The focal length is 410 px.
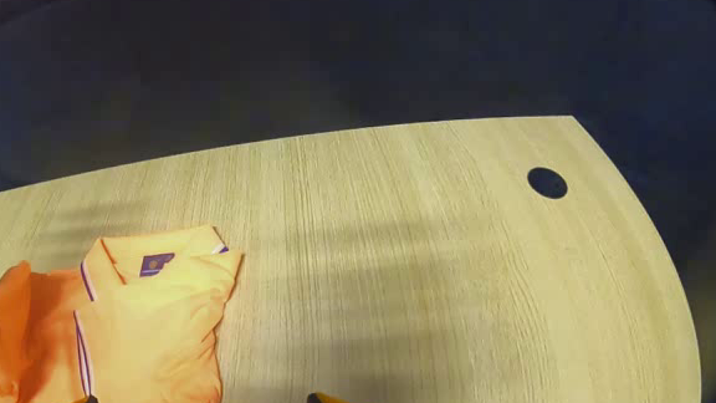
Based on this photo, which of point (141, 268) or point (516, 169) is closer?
point (141, 268)

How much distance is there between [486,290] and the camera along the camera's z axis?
1.207ft

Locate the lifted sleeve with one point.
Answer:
(10,292)

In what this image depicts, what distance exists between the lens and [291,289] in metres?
0.37

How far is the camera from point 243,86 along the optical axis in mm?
459

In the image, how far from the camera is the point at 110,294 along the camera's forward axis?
0.35 meters

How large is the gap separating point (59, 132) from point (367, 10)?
0.46 metres

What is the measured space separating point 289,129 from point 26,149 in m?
0.41

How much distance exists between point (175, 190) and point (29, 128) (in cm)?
25.8

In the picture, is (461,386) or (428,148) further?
(428,148)

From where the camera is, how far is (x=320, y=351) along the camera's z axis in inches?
12.77

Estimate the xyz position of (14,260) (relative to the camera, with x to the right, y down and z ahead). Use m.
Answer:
(-0.473, 0.089, 0.398)

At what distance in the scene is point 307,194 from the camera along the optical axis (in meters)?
0.47

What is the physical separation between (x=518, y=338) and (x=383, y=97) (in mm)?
351

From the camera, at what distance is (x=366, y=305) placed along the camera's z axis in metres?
0.36

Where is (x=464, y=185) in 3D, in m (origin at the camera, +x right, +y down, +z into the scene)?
(0.132, -0.023, 0.475)

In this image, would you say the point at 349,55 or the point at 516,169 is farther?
the point at 516,169

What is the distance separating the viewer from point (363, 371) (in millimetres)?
310
